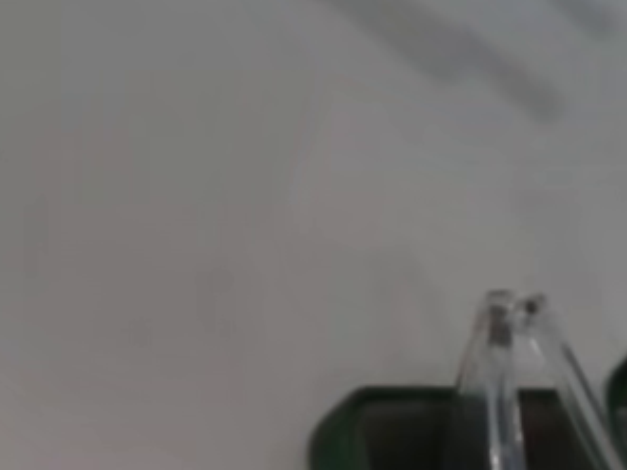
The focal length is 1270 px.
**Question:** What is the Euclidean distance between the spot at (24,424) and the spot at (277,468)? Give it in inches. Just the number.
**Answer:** 2.0

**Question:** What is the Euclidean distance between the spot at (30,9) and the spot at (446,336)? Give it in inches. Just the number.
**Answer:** 4.7

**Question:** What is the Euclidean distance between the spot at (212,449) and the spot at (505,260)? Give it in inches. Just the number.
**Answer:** 4.0

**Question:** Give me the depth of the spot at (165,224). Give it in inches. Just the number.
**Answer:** 10.5

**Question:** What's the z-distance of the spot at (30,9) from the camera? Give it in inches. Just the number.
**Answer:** 11.1

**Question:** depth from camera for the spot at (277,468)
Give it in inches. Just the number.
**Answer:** 9.8

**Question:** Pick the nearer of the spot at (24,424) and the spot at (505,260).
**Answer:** spot at (24,424)

